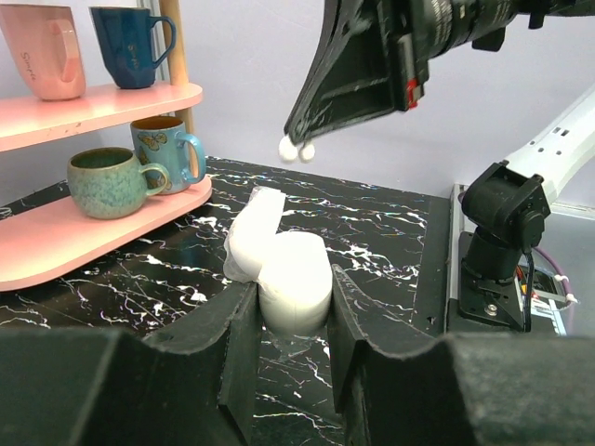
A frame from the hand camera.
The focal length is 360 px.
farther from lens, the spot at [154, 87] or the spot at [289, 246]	The spot at [154, 87].
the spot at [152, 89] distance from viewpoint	22.6in.
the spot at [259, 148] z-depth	34.5in.
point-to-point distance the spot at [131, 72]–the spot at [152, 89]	1.4in.
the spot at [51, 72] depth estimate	18.3in.
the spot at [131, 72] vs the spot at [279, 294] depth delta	17.7in.
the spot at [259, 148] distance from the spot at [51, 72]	18.5in.
